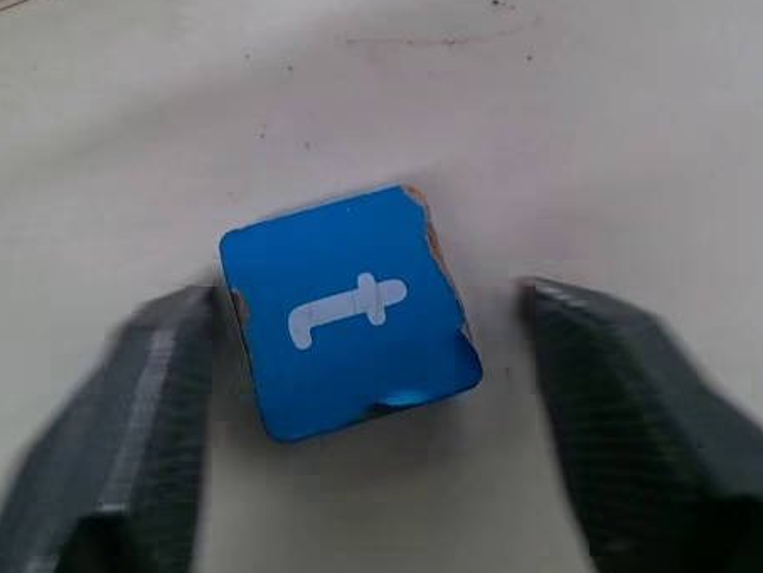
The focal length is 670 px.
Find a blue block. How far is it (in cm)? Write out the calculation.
Location: (351, 319)
Opposite edges: (245, 341), (452, 281)
Span in pixels = √((452 - 245)² + (341 - 281)²) = 216 px
Physical span ≈ 3.2 cm
Depth = focal length × physical span / span in pixels = 670 × 3.2 / 216 = 9.9 cm
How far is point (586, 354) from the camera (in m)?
0.08
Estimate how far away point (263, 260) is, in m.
0.10
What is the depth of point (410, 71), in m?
0.12
